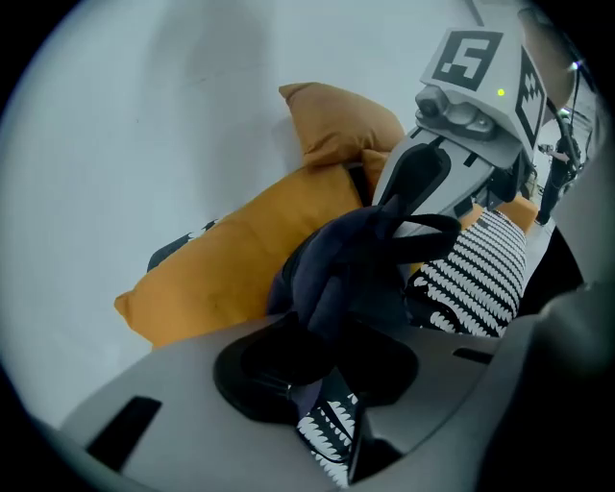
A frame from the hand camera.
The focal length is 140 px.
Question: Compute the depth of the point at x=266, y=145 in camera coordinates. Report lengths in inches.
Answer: 10.4

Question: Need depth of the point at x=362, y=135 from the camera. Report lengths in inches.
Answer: 8.2

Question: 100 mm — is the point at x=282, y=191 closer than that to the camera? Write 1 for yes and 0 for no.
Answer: 0

